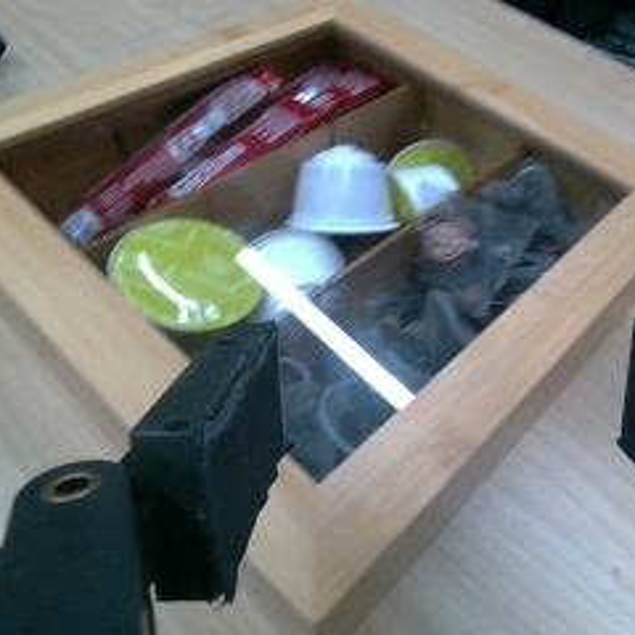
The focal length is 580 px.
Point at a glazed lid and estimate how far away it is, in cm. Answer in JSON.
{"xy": [175, 273], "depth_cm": 20.4}
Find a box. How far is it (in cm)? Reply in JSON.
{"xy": [1, 165], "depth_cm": 23.0}
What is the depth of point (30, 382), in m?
0.248
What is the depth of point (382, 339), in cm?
22.0
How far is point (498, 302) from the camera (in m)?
0.231
